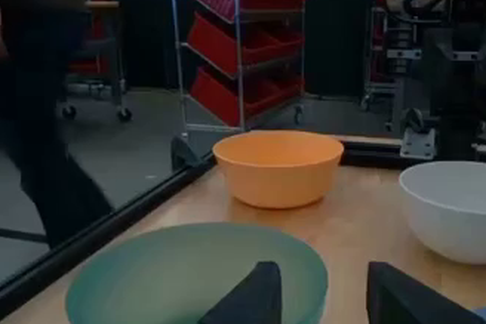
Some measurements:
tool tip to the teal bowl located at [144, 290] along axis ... 9.5 inches
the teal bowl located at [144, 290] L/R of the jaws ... left
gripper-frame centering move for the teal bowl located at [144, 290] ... left: 4.9 inches; down: 5.7 inches
